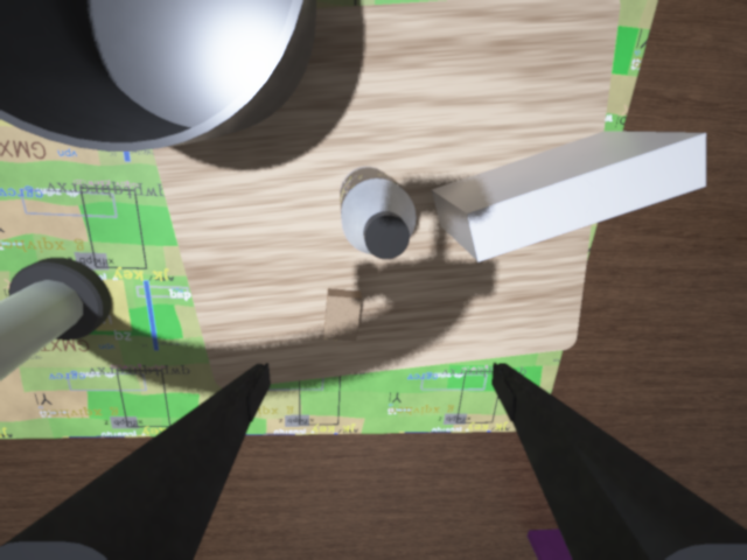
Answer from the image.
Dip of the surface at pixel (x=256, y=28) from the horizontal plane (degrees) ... 0
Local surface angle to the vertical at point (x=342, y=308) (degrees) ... 90
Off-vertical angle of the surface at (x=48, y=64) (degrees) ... 2
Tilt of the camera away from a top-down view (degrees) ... 22
